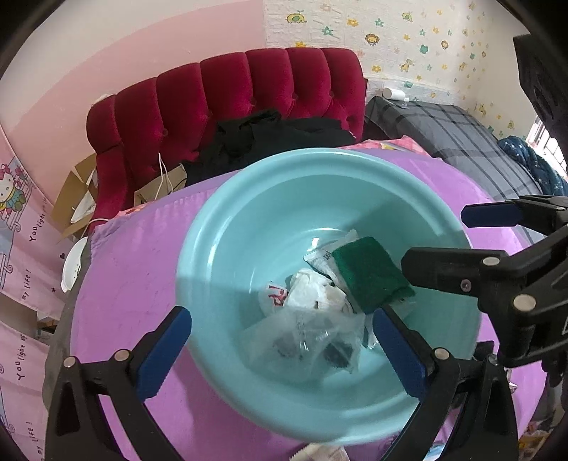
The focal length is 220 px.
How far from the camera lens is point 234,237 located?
0.684ft

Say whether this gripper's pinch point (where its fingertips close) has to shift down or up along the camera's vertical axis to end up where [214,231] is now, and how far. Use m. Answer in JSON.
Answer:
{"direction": "up", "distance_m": 0.047}

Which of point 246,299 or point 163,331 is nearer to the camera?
point 163,331

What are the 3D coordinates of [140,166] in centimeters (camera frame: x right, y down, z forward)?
(-55.5, -31.6, 70.1)

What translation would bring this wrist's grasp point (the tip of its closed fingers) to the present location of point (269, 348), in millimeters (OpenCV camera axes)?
(-8, 46, 27)

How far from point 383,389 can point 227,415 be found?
0.500ft

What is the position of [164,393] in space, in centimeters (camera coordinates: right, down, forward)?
(-12.7, 16.3, 17.4)

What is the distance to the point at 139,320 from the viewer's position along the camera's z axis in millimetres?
215

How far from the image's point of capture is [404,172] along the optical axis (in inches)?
8.13

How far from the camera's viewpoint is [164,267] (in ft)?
0.831

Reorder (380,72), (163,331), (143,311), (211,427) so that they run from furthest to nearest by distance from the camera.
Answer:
(380,72) → (143,311) → (211,427) → (163,331)

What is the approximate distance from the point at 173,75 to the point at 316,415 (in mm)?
987

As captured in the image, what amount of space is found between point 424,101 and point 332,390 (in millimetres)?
1680

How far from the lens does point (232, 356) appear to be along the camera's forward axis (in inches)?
5.51

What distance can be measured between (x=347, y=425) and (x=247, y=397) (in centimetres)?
6.6

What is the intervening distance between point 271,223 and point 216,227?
7.0 centimetres

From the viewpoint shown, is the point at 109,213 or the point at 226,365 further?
the point at 109,213

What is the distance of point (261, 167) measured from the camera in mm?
212

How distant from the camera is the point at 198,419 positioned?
0.162 metres

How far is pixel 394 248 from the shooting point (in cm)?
24.7

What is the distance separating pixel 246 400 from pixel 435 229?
23.4 cm

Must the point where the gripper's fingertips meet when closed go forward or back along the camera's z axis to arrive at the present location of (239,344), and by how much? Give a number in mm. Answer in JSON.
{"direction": "forward", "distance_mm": 29}

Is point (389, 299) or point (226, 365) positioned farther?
point (389, 299)

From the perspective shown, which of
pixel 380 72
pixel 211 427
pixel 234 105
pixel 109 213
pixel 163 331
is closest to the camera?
pixel 163 331

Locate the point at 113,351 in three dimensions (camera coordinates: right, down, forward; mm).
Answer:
(-208, 134, 189)

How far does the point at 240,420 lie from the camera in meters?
0.166

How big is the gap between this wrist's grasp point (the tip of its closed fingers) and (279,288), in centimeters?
9.5
